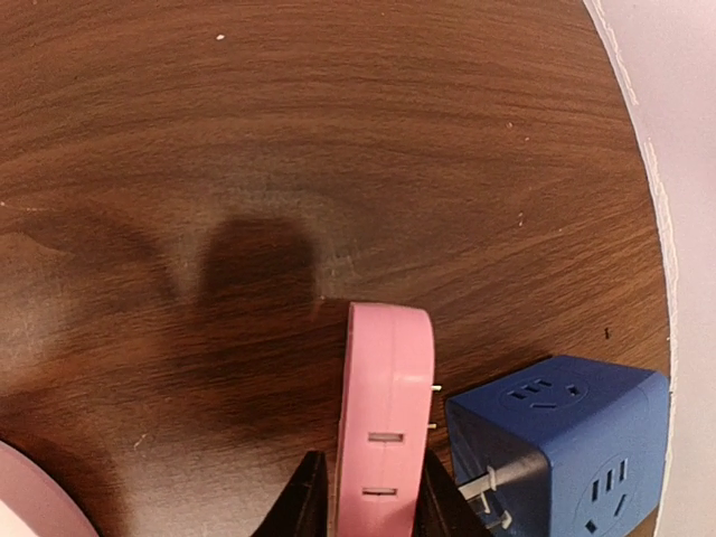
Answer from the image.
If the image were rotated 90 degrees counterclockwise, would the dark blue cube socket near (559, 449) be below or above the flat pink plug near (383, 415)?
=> Above
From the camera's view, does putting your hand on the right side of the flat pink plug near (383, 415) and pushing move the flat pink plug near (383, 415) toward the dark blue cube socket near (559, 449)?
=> No
